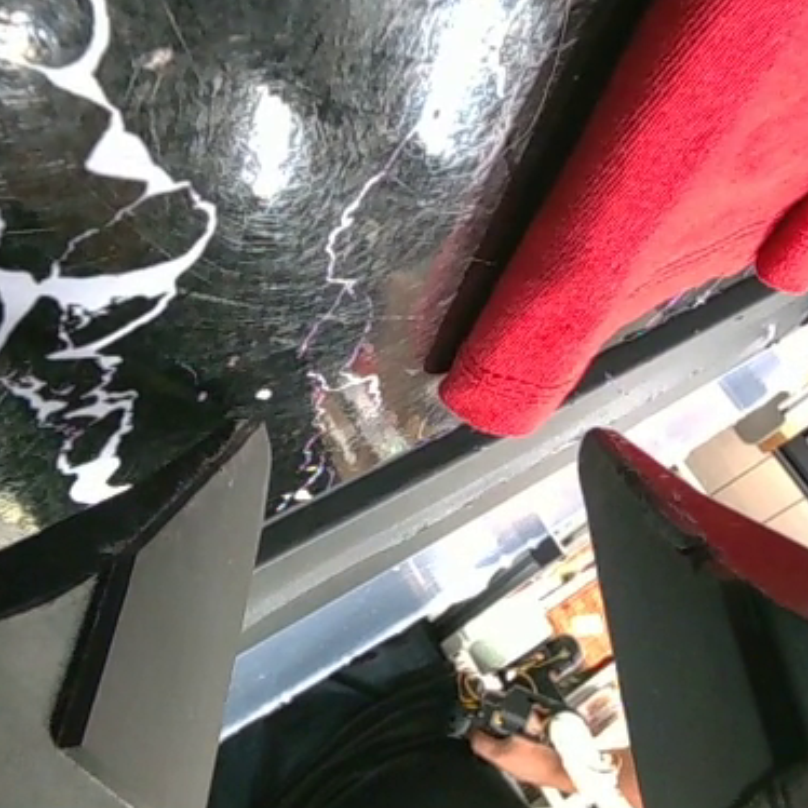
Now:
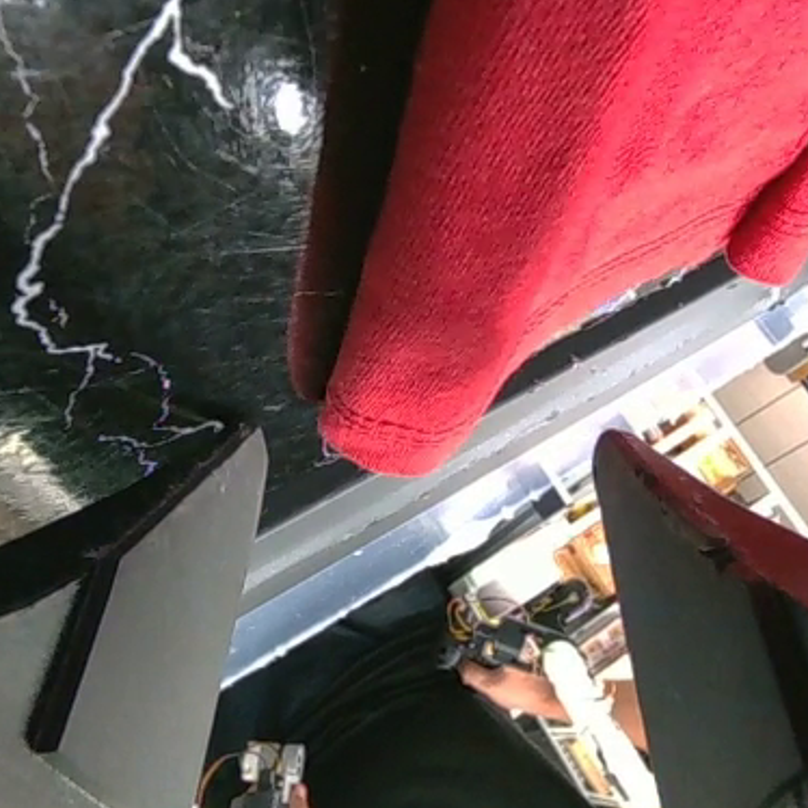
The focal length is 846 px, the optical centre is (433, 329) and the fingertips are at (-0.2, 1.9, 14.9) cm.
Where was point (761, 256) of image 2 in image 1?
[786, 267]
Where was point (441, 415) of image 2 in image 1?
[558, 370]
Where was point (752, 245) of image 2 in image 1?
[778, 258]
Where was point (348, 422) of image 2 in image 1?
[477, 380]
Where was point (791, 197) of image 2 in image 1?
out of view
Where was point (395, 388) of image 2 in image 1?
[529, 343]
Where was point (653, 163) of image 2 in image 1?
[723, 172]
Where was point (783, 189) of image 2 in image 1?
[806, 208]
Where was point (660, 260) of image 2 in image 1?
[706, 267]
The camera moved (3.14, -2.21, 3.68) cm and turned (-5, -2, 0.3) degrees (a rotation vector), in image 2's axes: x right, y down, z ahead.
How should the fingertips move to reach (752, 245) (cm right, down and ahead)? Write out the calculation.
Same point in image 1: (778, 258)
Lens distortion: small
Corrected for the turn = (778, 258) rotated by (5, 2, -0.3) degrees = (817, 179)
Disparity in y = 179 − 245 = -66 px
Pixels from centre = 179 − 329 = -150 px
Depth = (focal length × move down − pixels from centre × move ahead) ÷ disparity = (846 × (-2.21) − (-150) × 3.68) ÷ (-66) = (-1869.66 − (-552)) ÷ (-66) = -1317.66 ÷ (-66) = 20.0 cm
Right of the camera = (x − centre x) × depth ÷ focal length = (752 − 433) × 20.0 ÷ 846 = 7.5 cm
Down from the camera = (y − centre y) × depth ÷ focal length = (245 − 329) × 20.0 ÷ 846 = -2.0 cm
From the fingertips = (right, down, depth) − fingertips = (7.5, -2.0, 20.0) − (-0.2, 1.9, 14.9) = (7.7, -3.9, 5.1) cm
If I closed now, would that point be between the fingertips? no
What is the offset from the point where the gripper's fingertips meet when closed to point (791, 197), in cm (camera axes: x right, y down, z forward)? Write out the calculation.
Same point in image 1: out of view, so can't triangulate
Estimated depth ≈ 17.6 cm
Right of the camera = (x − centre x) × depth ÷ focal length = (791 − 433) × 17.6 ÷ 846 = 7.4 cm
Down from the camera = (y − centre y) × depth ÷ focal length = (197 − 329) × 17.6 ÷ 846 = -2.7 cm
From the fingertips = (right, down, depth) − fingertips = (7.4, -2.7, 17.6) − (-0.2, 1.9, 14.9) = (7.6, -4.6, 2.7) cm
If I closed now, would that point be between the fingertips? no
